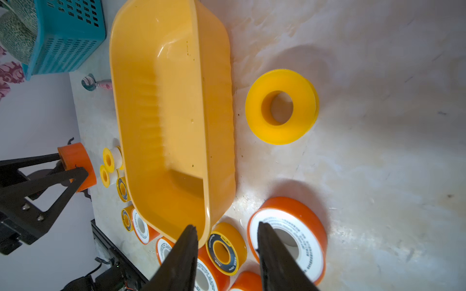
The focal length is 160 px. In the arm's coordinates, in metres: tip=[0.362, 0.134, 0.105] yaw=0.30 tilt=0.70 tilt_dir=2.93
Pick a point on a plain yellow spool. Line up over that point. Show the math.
Plain yellow spool: pixel (279, 81)
Spot straight below the gripper: (282, 183)
Gap right in the picture: about 0.002 m
Gap up in the picture: about 0.091 m
Picture right, in the arm's axes = (cos(yaw), sin(yaw)) = (cos(0.30), sin(0.30)) = (0.955, 0.296)
Picture up, in the arm's axes = (-sin(yaw), cos(yaw)) = (-0.296, 0.955)
Move = gap right * picture right + gap up * picture up = 0.002 * (0.955, 0.296) + 0.091 * (-0.296, 0.955) = (-0.025, 0.087) m
Goal = tip + move = (0.362, 0.134) + (-0.025, 0.087) = (0.337, 0.221) m
Distance to move = sqrt((-0.025)^2 + 0.087^2) = 0.091 m
Already lined up (within 0.02 m)? 0.091 >= 0.02, so no
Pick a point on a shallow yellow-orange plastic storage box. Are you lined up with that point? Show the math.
Shallow yellow-orange plastic storage box: pixel (170, 44)
Spot straight below the gripper: (282, 183)
Gap right in the picture: about -0.163 m
Gap up in the picture: about 0.159 m
Picture right, in the arm's axes = (cos(yaw), sin(yaw)) = (cos(0.30), sin(0.30)) = (0.955, 0.296)
Picture up, in the arm's axes = (-sin(yaw), cos(yaw)) = (-0.296, 0.955)
Move = gap right * picture right + gap up * picture up = -0.163 * (0.955, 0.296) + 0.159 * (-0.296, 0.955) = (-0.203, 0.104) m
Goal = tip + move = (0.362, 0.134) + (-0.203, 0.104) = (0.159, 0.238) m
Distance to move = sqrt((-0.203)^2 + 0.104^2) = 0.228 m
Lined up (within 0.02 m)? 0.228 >= 0.02, so no
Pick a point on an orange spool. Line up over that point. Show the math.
Orange spool: pixel (73, 154)
Spot straight below the gripper: (282, 183)
Gap right in the picture: about -0.272 m
Gap up in the picture: about 0.012 m
Picture right, in the arm's axes = (cos(yaw), sin(yaw)) = (cos(0.30), sin(0.30)) = (0.955, 0.296)
Picture up, in the arm's axes = (-sin(yaw), cos(yaw)) = (-0.296, 0.955)
Move = gap right * picture right + gap up * picture up = -0.272 * (0.955, 0.296) + 0.012 * (-0.296, 0.955) = (-0.263, -0.069) m
Goal = tip + move = (0.362, 0.134) + (-0.263, -0.069) = (0.099, 0.065) m
Distance to move = sqrt((-0.263)^2 + (-0.069)^2) = 0.272 m
Already lined up (within 0.02 m)? 0.272 >= 0.02, so no
